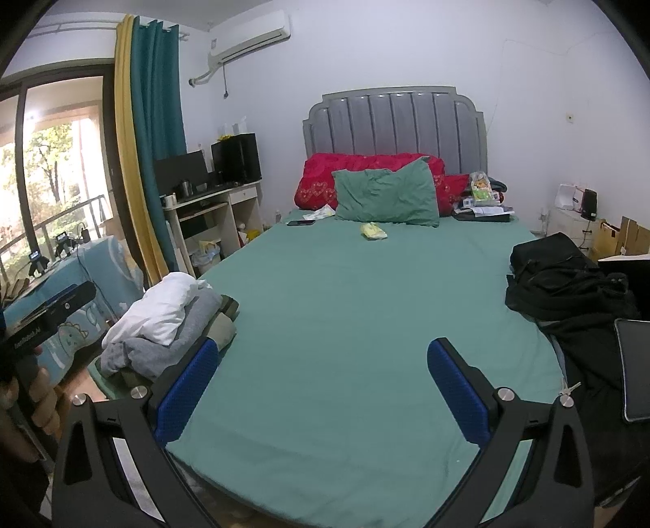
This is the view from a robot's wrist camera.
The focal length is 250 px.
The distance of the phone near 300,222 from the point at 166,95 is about 6 feet.
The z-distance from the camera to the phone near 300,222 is 5 feet.
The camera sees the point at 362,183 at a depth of 5 feet.
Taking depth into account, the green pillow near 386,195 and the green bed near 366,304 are 3 feet apart.
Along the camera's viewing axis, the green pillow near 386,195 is 4 feet out.
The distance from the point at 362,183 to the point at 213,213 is 4 feet.
